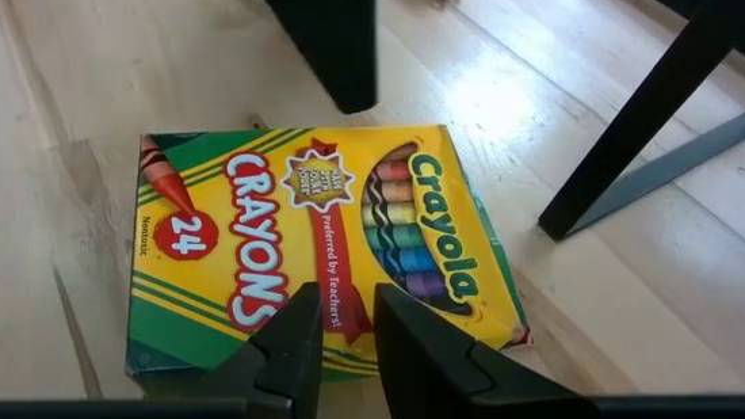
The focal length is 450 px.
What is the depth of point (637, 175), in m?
0.179
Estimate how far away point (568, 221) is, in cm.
15.1
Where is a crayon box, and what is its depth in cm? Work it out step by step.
Location: (336, 208)
Endpoints: (133, 256), (501, 251)
Size in pixels = sqrt((501 - 133)^2 + (256 - 251)^2) = 368 px
Actual size: about 9.6 cm
Depth = focal length * actual size / size in pixels = 450 * 9.6 / 368 = 11.7 cm
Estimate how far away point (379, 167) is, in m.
0.132
